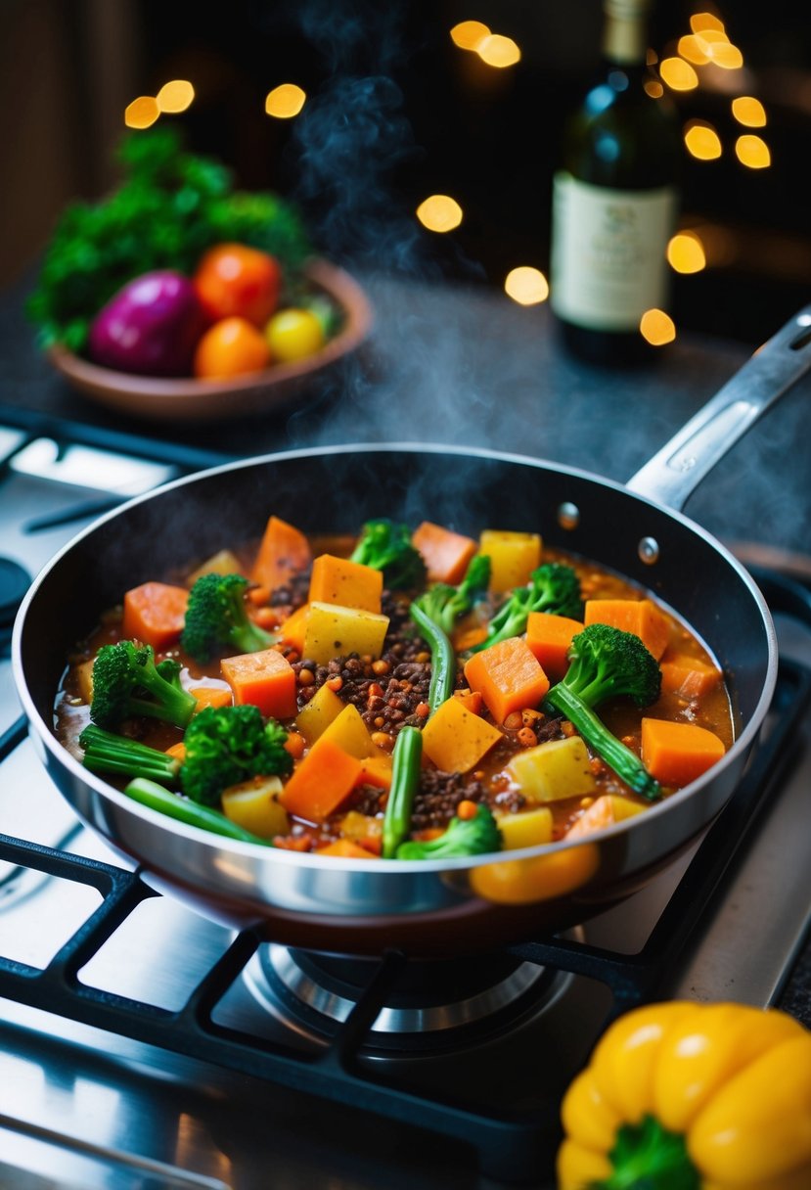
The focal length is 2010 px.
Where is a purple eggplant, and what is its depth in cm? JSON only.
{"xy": [149, 326], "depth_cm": 129.0}
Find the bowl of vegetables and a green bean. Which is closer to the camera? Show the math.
Bowl of vegetables: at (192, 293), depth: about 130.4 cm
Green bean: at (187, 810), depth: about 89.5 cm
Comparison: 89.5 < 130.4
Closer: green bean
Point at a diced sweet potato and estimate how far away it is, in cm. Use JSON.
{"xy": [507, 677], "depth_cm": 98.0}
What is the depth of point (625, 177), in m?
1.246
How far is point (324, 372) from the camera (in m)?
1.307
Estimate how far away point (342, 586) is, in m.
1.034
